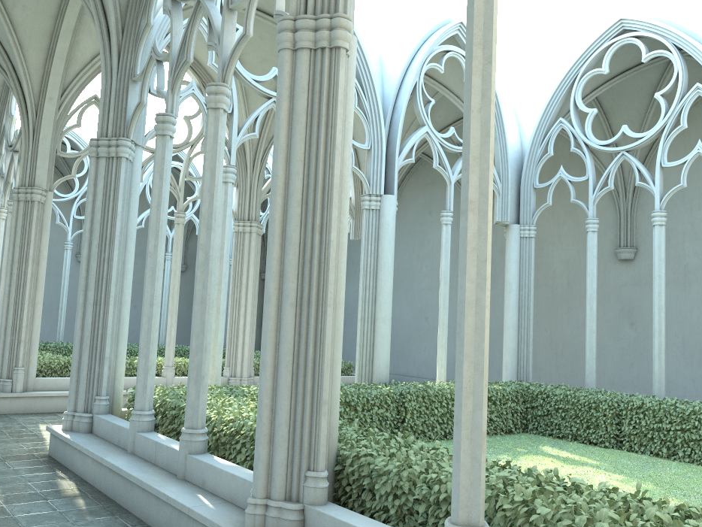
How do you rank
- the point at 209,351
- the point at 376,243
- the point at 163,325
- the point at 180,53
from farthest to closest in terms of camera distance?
the point at 163,325 > the point at 376,243 > the point at 180,53 > the point at 209,351

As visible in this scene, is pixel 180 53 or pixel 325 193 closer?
pixel 325 193

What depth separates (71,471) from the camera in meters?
7.59

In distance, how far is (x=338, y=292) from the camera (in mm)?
4987

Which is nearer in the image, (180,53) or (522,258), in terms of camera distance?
(180,53)

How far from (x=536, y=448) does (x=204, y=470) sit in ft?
20.8

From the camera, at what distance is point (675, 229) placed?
15603 mm

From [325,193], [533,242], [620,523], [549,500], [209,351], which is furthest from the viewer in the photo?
[533,242]

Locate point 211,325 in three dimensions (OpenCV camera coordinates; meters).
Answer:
(-1.32, 0.59, 6.27)

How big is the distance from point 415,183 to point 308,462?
18.8m

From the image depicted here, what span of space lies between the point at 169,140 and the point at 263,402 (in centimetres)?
385

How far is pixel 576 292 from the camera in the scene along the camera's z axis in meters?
17.5

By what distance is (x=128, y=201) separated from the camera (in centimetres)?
867

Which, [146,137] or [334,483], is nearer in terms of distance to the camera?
[334,483]

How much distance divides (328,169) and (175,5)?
419cm

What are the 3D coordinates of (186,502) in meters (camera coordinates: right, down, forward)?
(-1.30, 1.89, 5.25)

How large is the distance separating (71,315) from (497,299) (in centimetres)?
1562

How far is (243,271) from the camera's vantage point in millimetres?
14862

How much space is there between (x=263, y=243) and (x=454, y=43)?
58.9 ft

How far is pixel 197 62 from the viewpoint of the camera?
14470 mm

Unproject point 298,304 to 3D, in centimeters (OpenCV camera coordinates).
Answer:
(-38, 29, 472)

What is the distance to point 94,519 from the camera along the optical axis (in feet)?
19.2

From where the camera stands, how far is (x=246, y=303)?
48.6 feet
